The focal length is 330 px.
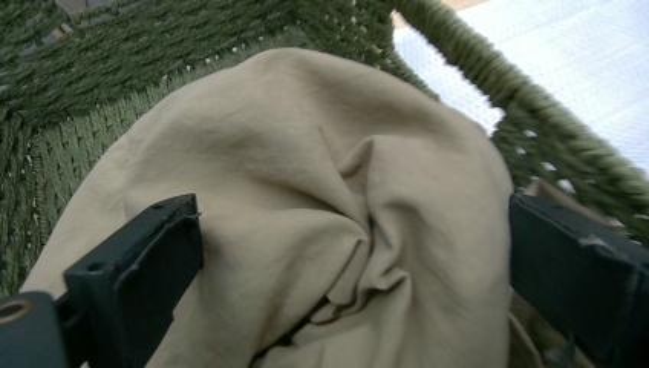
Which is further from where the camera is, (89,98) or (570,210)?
(89,98)

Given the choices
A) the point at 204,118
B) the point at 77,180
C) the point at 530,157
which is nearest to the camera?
the point at 204,118

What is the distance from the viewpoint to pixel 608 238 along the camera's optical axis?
0.065 m

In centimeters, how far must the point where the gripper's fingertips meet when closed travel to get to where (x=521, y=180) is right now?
7.6

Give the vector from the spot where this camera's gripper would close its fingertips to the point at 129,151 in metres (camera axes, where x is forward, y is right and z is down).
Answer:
(0.019, -0.088, -0.021)

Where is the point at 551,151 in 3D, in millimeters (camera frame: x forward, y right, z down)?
(118, 81, -12)

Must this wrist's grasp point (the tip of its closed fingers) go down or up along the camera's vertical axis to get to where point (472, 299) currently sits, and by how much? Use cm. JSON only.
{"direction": "down", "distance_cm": 1.9}

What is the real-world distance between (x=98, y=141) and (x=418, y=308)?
0.281 m

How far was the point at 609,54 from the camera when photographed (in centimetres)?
27.0

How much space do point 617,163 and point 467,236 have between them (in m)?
0.061

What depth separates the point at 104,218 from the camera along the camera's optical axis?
122 millimetres

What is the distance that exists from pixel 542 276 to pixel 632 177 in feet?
0.171

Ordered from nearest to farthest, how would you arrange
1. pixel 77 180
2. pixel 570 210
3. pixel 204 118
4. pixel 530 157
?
pixel 570 210 → pixel 204 118 → pixel 530 157 → pixel 77 180

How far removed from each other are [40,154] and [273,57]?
0.261 meters

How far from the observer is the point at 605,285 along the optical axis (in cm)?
6.2

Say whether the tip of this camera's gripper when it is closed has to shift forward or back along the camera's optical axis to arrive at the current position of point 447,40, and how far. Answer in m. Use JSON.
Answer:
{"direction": "forward", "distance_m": 0.029}

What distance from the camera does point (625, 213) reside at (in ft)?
0.335

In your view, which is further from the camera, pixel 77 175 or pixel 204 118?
pixel 77 175

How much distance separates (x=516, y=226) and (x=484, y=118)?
193mm

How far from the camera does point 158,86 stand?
29.1 cm

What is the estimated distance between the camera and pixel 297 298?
0.298ft

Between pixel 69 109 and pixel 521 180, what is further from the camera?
pixel 69 109

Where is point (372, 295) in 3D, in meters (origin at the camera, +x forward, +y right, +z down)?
(0.089, 0.013, 0.030)

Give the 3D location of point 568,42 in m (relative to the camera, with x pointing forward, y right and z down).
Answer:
(0.280, 0.207, -0.121)

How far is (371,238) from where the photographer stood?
93 millimetres

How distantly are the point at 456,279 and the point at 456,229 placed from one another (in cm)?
1.2

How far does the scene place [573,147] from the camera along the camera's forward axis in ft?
0.359
